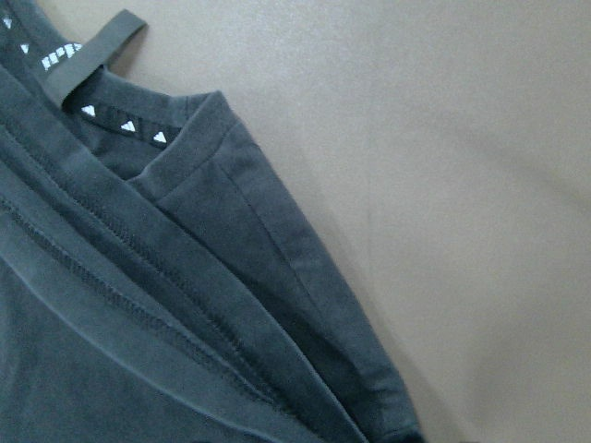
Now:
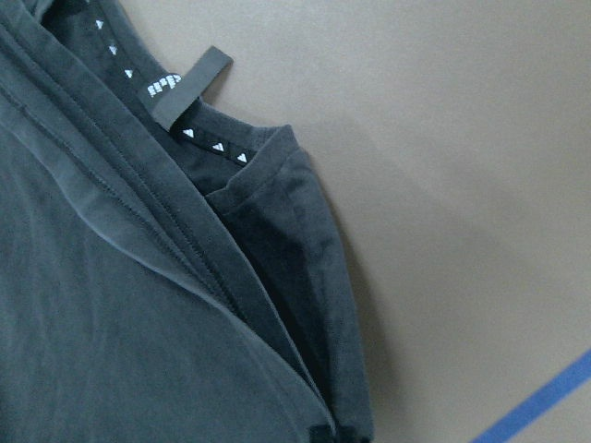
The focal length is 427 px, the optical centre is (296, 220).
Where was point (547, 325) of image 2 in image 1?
out of view
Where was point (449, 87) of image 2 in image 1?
out of view
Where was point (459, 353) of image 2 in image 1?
out of view
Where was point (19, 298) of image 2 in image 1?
out of view
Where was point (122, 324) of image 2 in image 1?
out of view
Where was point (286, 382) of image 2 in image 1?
out of view
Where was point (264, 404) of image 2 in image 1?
out of view
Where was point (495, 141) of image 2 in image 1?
out of view
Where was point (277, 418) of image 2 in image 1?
out of view
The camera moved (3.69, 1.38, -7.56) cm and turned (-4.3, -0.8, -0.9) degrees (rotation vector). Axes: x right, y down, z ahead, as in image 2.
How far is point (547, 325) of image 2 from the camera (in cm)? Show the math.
Match in image 1: out of view, so can't triangulate
Depth by eye: about 20.6 cm
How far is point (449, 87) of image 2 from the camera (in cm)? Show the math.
Match in image 1: out of view, so can't triangulate
Depth by eye: about 21.9 cm
